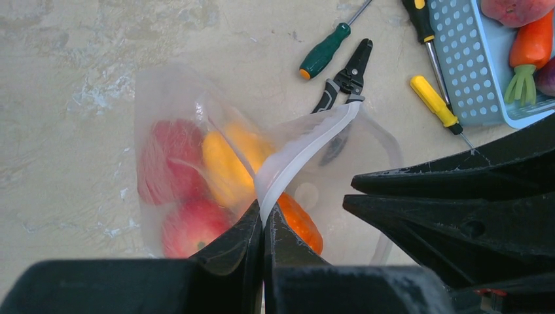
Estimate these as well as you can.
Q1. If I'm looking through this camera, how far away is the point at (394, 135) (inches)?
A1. 15.0

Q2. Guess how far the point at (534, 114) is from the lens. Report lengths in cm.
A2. 32.4

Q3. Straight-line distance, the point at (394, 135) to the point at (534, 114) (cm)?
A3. 15.3

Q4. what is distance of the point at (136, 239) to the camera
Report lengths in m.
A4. 0.337

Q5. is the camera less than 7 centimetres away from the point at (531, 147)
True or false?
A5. False

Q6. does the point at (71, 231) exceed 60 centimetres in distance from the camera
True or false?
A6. False

